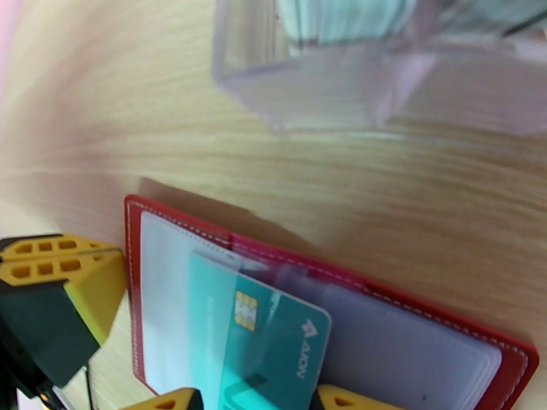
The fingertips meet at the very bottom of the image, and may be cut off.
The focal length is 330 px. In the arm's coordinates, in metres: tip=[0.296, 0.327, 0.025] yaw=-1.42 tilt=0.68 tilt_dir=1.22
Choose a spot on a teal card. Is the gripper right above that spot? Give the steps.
Teal card: at (263, 369)
Spot straight below the gripper: (265, 394)
Error right in the picture ≈ -0.002 m
Error up in the picture ≈ 0.009 m
Picture right, in the arm's axes = (cos(yaw), sin(yaw)) = (cos(-1.42), sin(-1.42)) = (0.150, -0.989)
Picture up, in the arm's axes = (-sin(yaw), cos(yaw)) = (0.989, 0.150)
Move = error right × picture right + error up × picture up = -0.002 × (0.150, -0.989) + 0.009 × (0.989, 0.150) = (0.009, 0.003) m
Goal = tip + move = (0.296, 0.327) + (0.009, 0.003) = (0.305, 0.330) m
Length of the move = √(0.009² + 0.003²) = 0.009 m
Lined up (within 0.02 m)? 0.009 < 0.02, so yes
